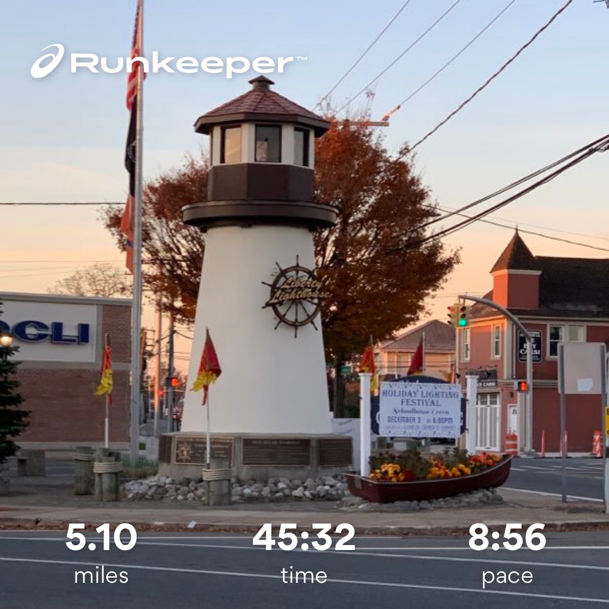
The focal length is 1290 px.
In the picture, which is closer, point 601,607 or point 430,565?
point 601,607

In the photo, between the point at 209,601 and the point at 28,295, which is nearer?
the point at 209,601

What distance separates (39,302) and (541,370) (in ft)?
90.9

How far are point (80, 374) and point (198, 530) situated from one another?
29.8 metres

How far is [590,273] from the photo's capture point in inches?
2707

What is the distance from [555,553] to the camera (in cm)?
1650

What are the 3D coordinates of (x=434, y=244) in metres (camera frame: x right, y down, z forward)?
(4.76, -2.19, 47.41)

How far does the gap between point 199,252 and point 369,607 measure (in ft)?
110

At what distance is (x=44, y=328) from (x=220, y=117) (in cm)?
2332

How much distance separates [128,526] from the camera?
19766 millimetres

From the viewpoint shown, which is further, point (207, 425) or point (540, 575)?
point (207, 425)

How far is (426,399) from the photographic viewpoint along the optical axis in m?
24.2

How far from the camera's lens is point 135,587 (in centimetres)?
1301

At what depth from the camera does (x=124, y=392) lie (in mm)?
51000

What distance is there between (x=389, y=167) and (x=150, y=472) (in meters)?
19.3

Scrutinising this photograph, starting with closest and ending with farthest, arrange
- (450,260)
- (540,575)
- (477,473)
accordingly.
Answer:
(540,575) < (477,473) < (450,260)

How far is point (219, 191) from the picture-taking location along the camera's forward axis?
2781 centimetres

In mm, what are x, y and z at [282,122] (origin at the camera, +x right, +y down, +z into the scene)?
(-465, -3898, 27641)

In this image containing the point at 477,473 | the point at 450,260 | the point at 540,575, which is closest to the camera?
the point at 540,575

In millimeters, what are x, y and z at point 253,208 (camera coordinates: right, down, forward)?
(-1063, -2021, 27094)

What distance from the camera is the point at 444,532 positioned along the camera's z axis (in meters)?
19.6

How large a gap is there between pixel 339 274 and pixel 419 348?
1638cm

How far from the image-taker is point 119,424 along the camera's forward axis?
5075cm
